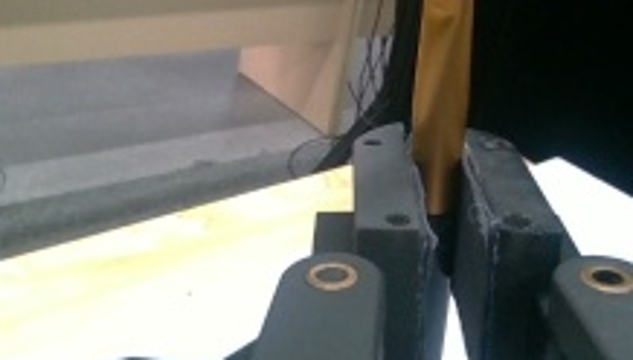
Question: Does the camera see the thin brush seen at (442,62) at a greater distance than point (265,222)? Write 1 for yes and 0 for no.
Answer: 0

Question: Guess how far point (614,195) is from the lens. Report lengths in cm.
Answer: Approx. 54.8 centimetres

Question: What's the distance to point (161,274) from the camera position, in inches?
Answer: Approx. 16.2 inches

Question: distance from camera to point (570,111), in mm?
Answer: Approx. 1276 millimetres

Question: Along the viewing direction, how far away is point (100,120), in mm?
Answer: Approx. 1983 millimetres

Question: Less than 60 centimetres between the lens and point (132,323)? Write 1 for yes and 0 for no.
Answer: 1

